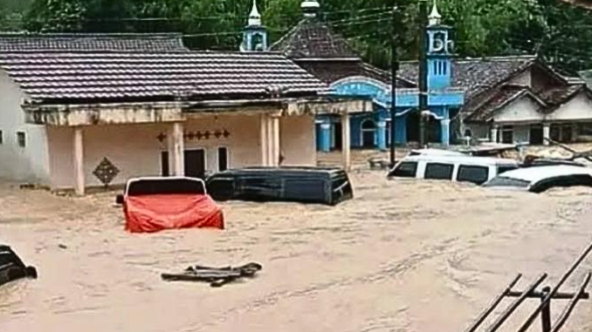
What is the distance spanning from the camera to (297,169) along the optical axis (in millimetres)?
29328

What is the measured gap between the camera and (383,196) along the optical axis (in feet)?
100

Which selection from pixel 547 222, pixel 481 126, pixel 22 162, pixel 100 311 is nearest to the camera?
pixel 100 311

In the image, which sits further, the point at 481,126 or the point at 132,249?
the point at 481,126

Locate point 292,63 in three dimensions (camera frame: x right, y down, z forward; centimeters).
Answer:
(-10, -341, 4038)

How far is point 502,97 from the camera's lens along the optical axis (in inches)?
1999

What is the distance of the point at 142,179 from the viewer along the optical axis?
2686 centimetres

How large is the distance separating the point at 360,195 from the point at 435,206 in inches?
116

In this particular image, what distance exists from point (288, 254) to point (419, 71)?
26.3 m

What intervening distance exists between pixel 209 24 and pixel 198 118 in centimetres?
2520

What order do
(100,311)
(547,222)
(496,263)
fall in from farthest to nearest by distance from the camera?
(547,222), (496,263), (100,311)

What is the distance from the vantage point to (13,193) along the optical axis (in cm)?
3083

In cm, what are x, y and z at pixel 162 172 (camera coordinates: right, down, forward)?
(-372, 20, 3409)

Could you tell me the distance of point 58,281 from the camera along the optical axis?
61.5ft

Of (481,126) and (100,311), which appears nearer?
(100,311)

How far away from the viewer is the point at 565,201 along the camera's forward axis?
93.9 feet

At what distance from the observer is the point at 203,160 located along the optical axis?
115 ft

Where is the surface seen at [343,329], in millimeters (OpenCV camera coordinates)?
(581, 2006, 14898)

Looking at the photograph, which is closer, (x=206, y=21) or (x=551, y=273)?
(x=551, y=273)

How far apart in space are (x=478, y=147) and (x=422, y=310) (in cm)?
2773

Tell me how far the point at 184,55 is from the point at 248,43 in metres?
11.5

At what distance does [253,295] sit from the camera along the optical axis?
17219 mm

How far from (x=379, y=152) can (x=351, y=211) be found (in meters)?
18.1
